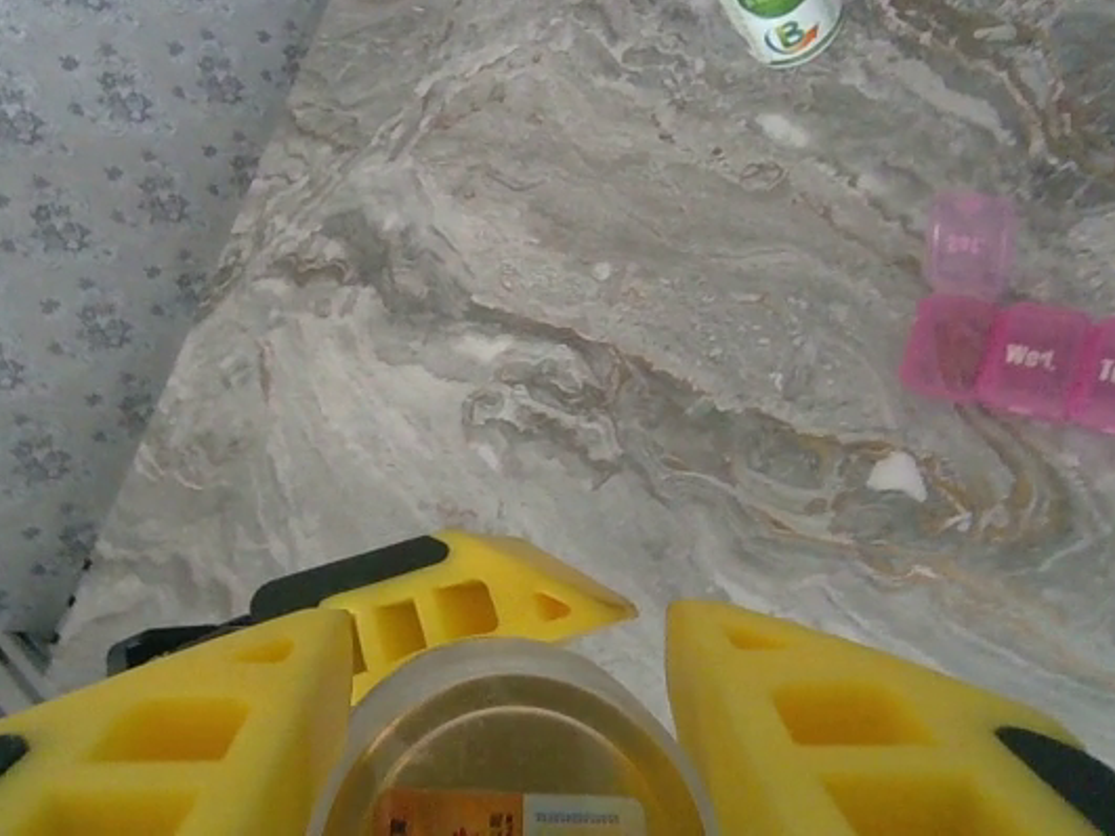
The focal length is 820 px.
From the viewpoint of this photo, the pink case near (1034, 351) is 29 cm away.
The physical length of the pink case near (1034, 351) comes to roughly 4 cm.
